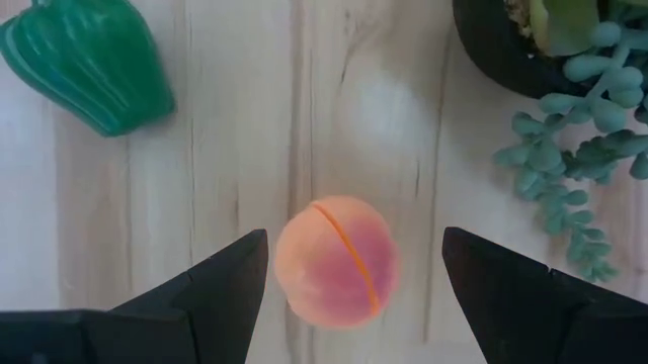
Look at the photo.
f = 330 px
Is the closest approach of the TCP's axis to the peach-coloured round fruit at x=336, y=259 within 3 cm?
yes
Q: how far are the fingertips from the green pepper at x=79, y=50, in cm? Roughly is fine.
My estimate: 12 cm.
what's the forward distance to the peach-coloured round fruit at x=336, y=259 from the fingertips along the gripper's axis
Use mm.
9 mm forward.
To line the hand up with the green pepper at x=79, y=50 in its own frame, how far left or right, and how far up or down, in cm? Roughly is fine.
It's 10 cm left and 6 cm up.
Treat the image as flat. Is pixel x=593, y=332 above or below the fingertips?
In the image, pixel x=593, y=332 is below the fingertips.
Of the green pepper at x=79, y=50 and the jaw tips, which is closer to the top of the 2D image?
The green pepper at x=79, y=50 is closer to the top edge than the jaw tips.
